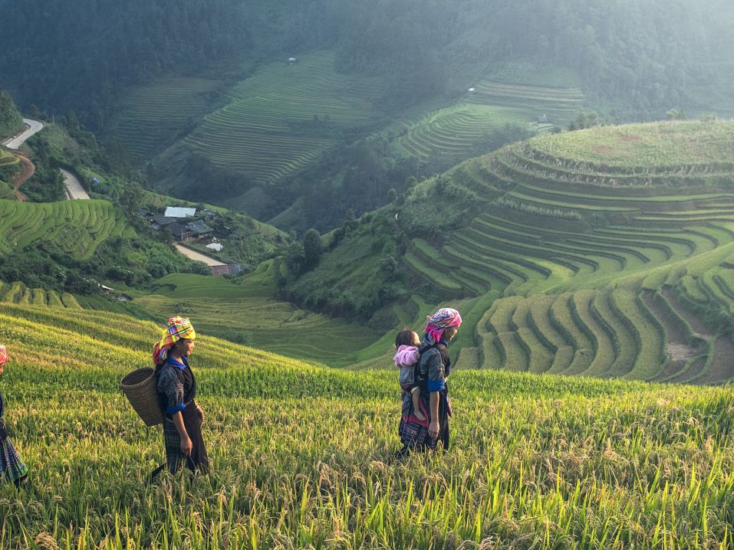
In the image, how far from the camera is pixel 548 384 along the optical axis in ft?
50.0

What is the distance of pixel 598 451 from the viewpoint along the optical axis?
688cm

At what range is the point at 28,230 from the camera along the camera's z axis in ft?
158

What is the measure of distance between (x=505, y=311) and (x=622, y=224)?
1439cm

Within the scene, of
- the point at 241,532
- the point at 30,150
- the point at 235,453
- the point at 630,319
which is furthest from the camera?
the point at 30,150

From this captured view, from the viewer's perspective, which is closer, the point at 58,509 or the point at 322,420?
the point at 58,509

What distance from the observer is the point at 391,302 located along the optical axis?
1593 inches

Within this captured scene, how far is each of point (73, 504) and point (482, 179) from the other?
45.8 metres

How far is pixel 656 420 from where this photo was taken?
27.3 ft

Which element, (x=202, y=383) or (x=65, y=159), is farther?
(x=65, y=159)

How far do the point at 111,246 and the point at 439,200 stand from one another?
22.3m

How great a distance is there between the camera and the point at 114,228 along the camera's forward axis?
56288 mm

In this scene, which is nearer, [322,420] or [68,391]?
[322,420]

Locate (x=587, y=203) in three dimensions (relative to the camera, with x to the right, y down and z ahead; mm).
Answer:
(12299, -4017, 43285)

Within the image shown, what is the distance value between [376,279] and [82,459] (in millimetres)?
36313

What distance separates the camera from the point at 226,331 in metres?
35.5

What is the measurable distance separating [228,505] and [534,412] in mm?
4902

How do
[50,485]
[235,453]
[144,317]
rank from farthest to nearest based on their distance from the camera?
[144,317], [235,453], [50,485]

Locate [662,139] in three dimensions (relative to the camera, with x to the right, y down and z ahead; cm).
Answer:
(1945, -899, 5119)

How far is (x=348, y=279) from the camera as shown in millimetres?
45240

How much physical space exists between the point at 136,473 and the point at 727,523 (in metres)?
4.38

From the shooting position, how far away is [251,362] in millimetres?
18810

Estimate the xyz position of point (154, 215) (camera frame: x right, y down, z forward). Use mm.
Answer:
(-18783, -5243, 66704)
